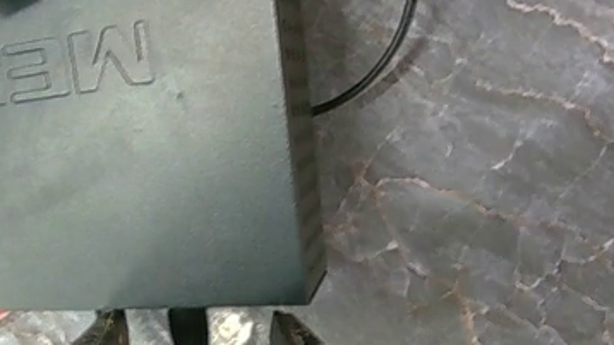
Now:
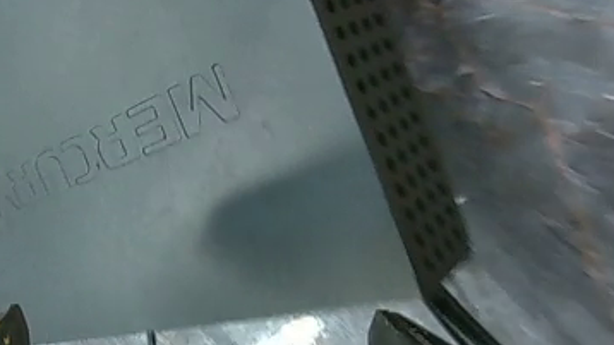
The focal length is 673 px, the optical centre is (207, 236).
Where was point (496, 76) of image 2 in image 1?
[421, 255]
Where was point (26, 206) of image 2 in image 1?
moved
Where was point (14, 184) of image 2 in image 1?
moved
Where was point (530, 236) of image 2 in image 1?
out of view
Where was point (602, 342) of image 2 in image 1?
out of view
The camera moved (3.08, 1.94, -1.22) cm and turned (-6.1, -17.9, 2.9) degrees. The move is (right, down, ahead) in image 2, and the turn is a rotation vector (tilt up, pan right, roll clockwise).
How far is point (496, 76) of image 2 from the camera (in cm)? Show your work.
Same point in image 1: (421, 255)
Lens distortion: small
With the camera's turn undone = (421, 255) rotated by (6.1, 17.9, -2.9) degrees = (688, 161)
Disparity in x = 688 - 496 = 192 px
Pixels from centre = 688 - 207 = 481 px
Depth = (focal length · move right - pixels from centre · move ahead) / disparity = (673 · 3.08 - 481 · (-1.22)) / 192 = (2072.84 - (-586.82)) / 192 = 2659.66 / 192 = 13.9 cm
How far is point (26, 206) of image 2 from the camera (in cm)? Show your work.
Same point in image 1: it moved, so can't triangulate
Depth by eye ≈ 19.2 cm
